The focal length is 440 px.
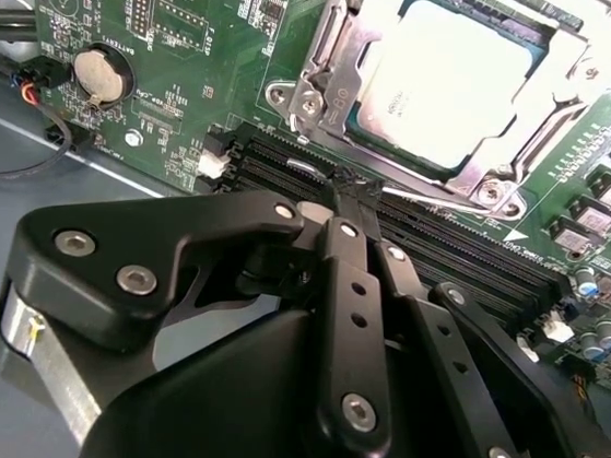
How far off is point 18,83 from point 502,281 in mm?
201

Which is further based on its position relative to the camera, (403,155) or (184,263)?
(403,155)

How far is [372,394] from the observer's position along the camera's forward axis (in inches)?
2.66

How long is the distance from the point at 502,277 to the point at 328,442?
13.8cm

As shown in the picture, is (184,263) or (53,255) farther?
(184,263)

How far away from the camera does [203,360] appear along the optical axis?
68 millimetres

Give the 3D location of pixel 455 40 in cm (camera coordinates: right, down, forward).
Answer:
(4.2, -5.3, 12.1)

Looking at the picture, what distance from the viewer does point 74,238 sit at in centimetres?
7.4

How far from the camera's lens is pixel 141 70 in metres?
0.16

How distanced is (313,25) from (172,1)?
0.05m

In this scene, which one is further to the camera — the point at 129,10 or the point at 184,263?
the point at 129,10

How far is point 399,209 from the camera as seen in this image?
0.553ft

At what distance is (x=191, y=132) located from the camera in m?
0.17

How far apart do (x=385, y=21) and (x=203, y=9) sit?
61mm

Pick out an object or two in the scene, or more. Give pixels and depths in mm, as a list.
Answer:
- thin lever rod (445, 201): 161 mm

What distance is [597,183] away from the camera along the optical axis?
141mm

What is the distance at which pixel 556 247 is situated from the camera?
161mm

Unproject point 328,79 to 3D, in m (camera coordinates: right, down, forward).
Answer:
(0.008, -0.049, 0.142)
